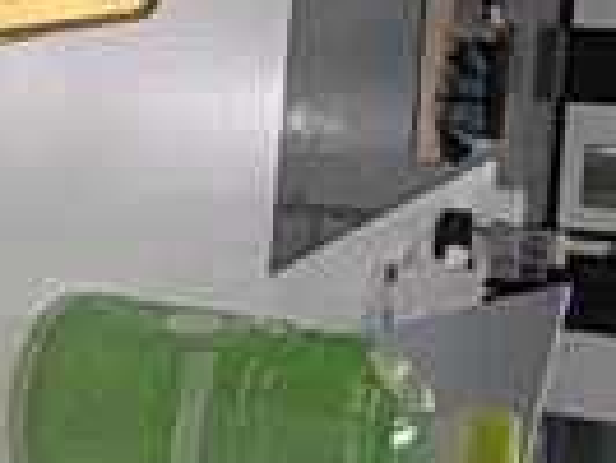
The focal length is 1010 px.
**Judging from the image, how far is the surface at (465, 122) from the surface at (20, 219)? Reply in plain English.**
Somewhere around 4.517 m.

**What's the depth of the surface at (94, 349) in this frame? Reply in plain English.**
Maybe 0.314 m.

**Distance of the surface at (20, 219) from the lens? Reply in plain English.**
The surface at (20, 219) sits about 0.312 m away.

